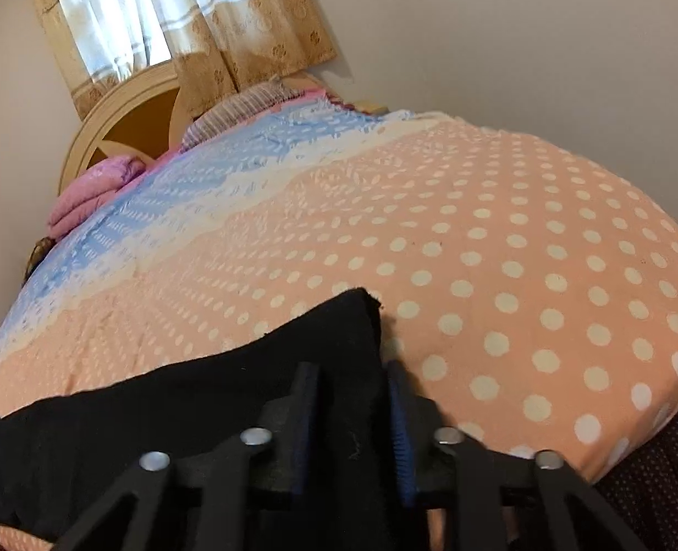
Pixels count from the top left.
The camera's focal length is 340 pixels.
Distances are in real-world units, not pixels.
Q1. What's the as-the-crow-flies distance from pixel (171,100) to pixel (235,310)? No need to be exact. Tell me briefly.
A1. Pixel (171,100) and pixel (235,310) are 73 in apart.

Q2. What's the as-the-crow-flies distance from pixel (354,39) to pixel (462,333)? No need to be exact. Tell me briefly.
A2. Pixel (354,39) and pixel (462,333) are 79 in apart.

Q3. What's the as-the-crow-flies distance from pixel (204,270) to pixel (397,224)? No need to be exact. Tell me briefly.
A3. Pixel (204,270) and pixel (397,224) are 9 in apart.

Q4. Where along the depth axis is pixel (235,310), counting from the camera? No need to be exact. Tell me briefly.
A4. The image puts pixel (235,310) at a depth of 9 in.

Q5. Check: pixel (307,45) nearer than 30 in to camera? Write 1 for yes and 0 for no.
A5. 0

